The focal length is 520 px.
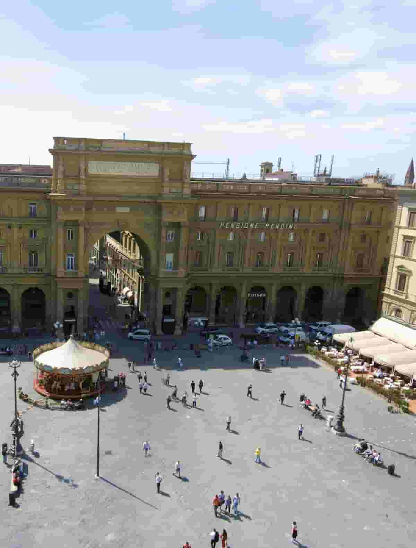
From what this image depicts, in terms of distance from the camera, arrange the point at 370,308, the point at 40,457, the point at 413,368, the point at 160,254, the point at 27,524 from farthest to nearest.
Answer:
the point at 370,308 > the point at 160,254 > the point at 413,368 > the point at 40,457 > the point at 27,524

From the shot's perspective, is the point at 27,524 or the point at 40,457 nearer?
the point at 27,524

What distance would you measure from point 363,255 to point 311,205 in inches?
404

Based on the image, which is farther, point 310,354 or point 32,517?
point 310,354

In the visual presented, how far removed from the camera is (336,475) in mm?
33094

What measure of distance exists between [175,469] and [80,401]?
470 inches

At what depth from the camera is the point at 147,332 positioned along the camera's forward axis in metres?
57.4

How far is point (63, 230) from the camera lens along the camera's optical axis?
54938 mm

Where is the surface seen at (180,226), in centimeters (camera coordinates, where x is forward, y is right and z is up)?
(5812, -310, 531)

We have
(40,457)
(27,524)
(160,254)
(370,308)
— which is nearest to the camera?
(27,524)

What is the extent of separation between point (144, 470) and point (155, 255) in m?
30.4

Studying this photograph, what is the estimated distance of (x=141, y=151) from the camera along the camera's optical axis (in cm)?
5562

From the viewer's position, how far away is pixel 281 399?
1698 inches

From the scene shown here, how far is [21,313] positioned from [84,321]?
703 cm

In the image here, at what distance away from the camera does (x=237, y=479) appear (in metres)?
31.8

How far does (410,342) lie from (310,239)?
58.3 feet

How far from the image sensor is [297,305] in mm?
67250

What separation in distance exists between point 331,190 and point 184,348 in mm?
28225

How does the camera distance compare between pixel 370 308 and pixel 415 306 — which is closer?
pixel 415 306

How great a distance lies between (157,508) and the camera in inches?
1115

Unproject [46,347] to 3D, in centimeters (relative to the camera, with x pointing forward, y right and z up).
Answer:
(4597, -1419, -642)

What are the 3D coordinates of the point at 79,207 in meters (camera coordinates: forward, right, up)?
(54.53, -13.37, 6.93)

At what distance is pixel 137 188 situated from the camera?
5672 cm
